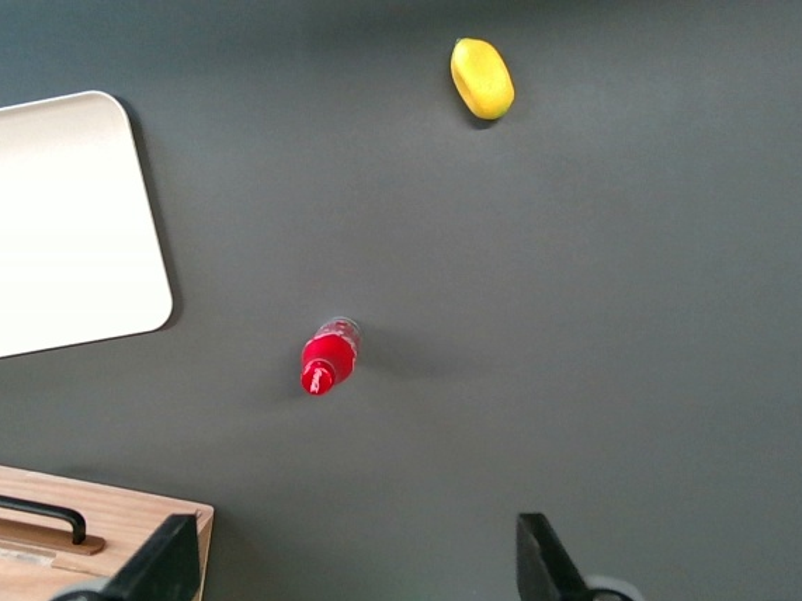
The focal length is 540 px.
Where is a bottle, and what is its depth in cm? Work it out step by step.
Location: (325, 357)
Edge pixels: (302, 351), (356, 362)
Apparent size = sqrt((356 - 302)**2 + (362 - 351)**2) = 55 px
True size ~ 5.4 cm
Depth = focal length * true size / apparent size = 540 * 5.4 / 55 = 53.0 cm
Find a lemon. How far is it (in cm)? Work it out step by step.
Location: (483, 77)
Edge pixels: (462, 39), (500, 117)
Apparent size = sqrt((500 - 462)**2 + (117 - 39)**2) = 87 px
True size ~ 8.7 cm
Depth = focal length * true size / apparent size = 540 * 8.7 / 87 = 54.0 cm
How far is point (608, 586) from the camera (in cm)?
68.9
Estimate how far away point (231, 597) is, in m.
0.686
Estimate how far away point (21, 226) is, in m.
0.606
